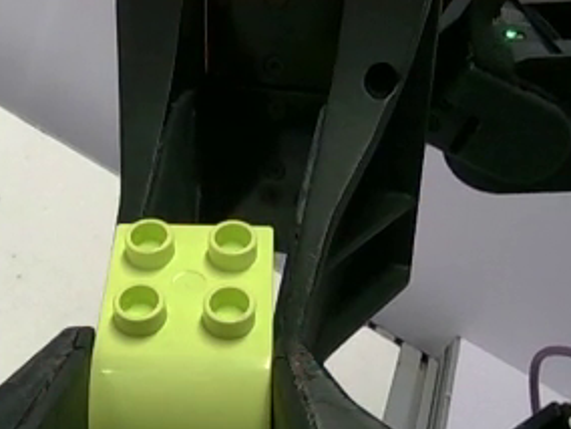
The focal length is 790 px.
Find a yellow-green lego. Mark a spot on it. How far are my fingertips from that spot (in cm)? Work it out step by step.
Where the fingertips would meet: pixel (183, 352), depth ≈ 14.9 cm
Yellow-green lego: pixel (179, 381), depth ≈ 13.4 cm
Forward = object depth − fingertip depth = 13.4 − 14.9 = -1.5 cm
Right of the fingertips ≈ 0.0 cm
Down from the fingertips ≈ 0.3 cm
Distance = √(forward² + right² + down²) = √((-1.5)² + 0.0² + 0.3²) = 1.5 cm
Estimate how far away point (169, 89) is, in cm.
19.2
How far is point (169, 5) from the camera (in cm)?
19.3
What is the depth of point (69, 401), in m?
0.122
